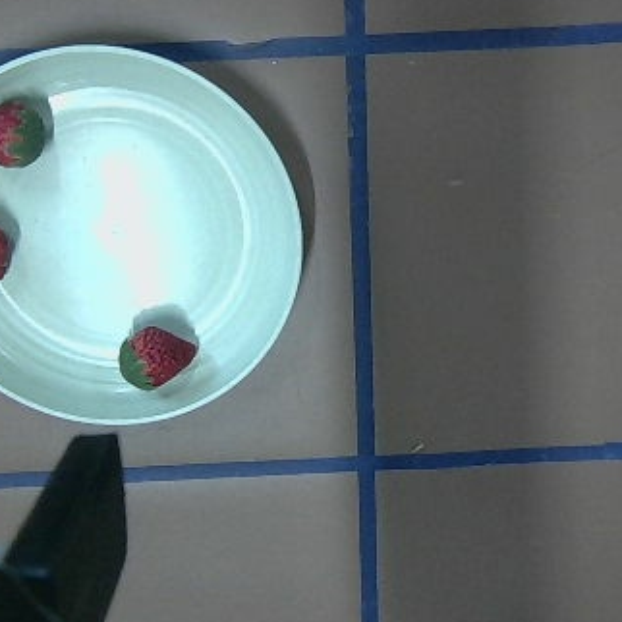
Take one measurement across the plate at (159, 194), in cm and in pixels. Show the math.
Real size: about 19.6 cm
Edge pixels: (40, 410), (164, 61)
Size in the image = sqrt((164 - 40)^2 + (410 - 61)^2) = 370 px
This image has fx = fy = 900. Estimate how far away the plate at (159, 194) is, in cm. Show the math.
Distance from the camera = focal length * real size / size in the image = 900 * 19.6 / 370 = 47.7 cm
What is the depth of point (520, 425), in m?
0.513
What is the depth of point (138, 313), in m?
0.481
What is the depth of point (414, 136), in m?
0.464
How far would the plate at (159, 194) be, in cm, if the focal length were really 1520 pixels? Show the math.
Distance from the camera = focal length * real size / size in the image = 1520 * 19.6 / 370 = 80.5 cm
